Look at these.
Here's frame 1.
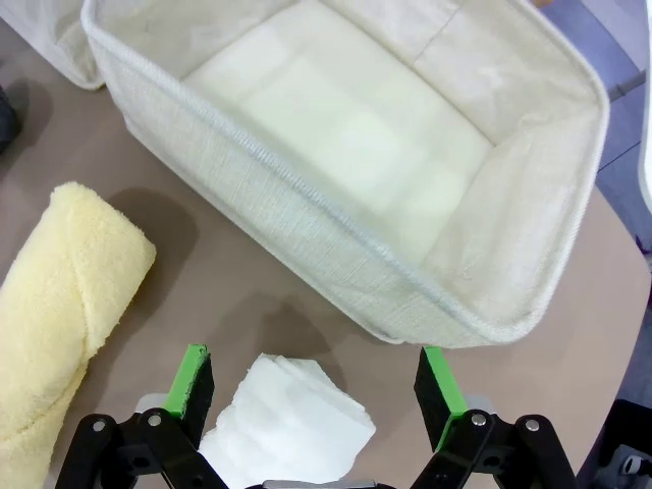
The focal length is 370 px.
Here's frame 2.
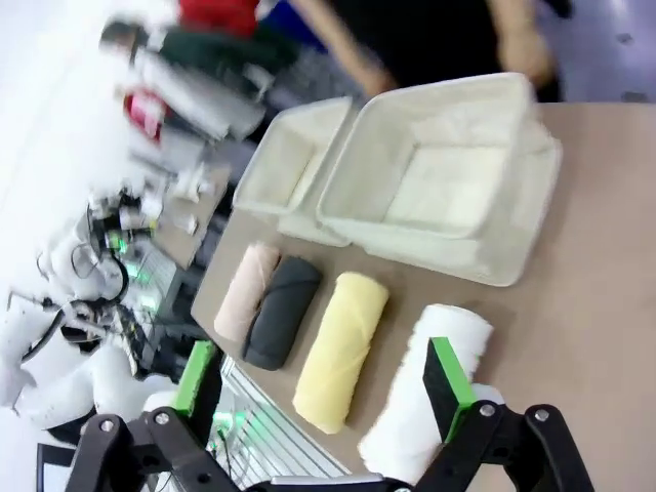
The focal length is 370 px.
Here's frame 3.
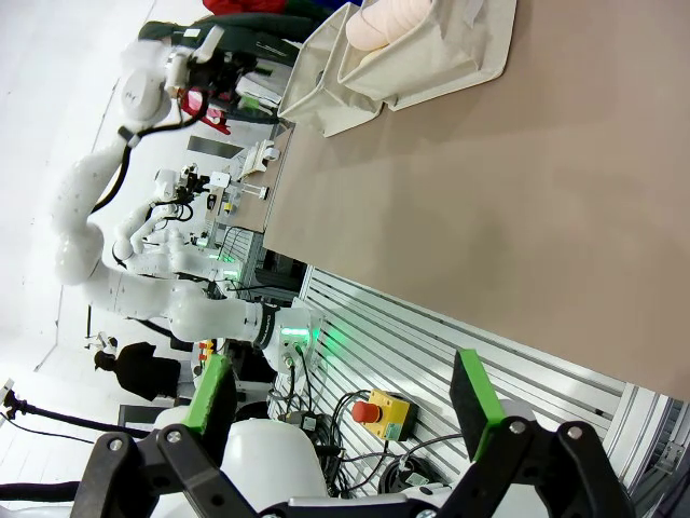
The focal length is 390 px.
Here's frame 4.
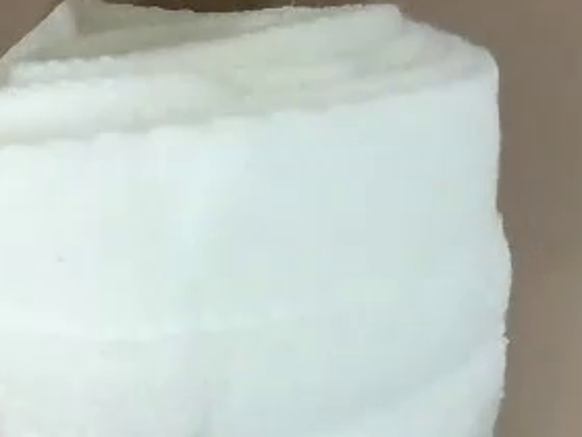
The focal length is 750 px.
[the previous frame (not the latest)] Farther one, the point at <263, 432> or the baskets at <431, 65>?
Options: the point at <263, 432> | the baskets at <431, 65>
the baskets at <431, 65>
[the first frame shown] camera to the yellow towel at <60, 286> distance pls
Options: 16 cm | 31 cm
16 cm
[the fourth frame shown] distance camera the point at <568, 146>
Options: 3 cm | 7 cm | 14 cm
14 cm
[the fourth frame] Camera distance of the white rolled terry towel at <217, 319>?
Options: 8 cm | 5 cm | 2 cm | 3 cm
8 cm
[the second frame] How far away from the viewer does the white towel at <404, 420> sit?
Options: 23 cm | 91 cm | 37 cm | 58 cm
37 cm
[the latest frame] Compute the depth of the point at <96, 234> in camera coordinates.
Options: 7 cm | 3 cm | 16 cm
7 cm
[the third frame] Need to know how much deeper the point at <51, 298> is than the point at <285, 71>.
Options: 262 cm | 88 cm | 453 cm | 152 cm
152 cm
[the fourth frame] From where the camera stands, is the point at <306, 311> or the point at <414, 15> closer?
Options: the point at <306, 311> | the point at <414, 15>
the point at <306, 311>
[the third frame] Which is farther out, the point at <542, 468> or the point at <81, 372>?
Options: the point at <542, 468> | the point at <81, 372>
the point at <81, 372>
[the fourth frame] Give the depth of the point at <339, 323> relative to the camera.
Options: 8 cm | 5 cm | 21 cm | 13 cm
8 cm
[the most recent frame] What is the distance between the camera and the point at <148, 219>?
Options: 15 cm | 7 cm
7 cm
